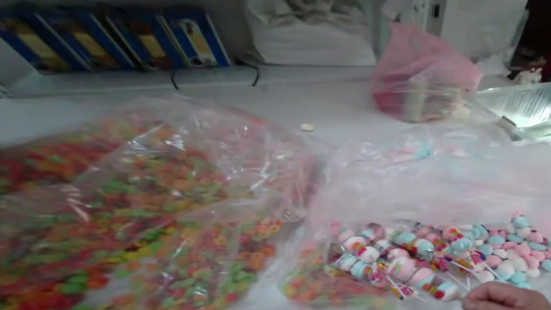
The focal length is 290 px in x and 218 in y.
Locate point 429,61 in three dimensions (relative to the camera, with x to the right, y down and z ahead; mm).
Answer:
(381, -328, 750)

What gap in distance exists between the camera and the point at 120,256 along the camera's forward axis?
525 mm

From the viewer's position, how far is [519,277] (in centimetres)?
28.9

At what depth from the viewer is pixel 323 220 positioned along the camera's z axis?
402mm

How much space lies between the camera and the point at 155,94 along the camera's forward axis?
116.3 centimetres

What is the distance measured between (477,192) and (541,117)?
53.0 centimetres

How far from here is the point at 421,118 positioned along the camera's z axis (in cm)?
76.5

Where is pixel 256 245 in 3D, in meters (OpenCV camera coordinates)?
(-0.035, 0.183, 0.470)

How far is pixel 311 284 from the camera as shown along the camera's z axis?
36.4cm

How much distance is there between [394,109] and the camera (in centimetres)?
81.1

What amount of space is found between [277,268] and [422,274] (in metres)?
0.246

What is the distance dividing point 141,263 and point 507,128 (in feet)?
2.308

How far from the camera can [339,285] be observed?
35.9cm

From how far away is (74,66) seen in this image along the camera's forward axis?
1.301 meters

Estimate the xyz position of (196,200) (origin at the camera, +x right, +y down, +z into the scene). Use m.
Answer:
(-0.126, 0.106, 0.574)
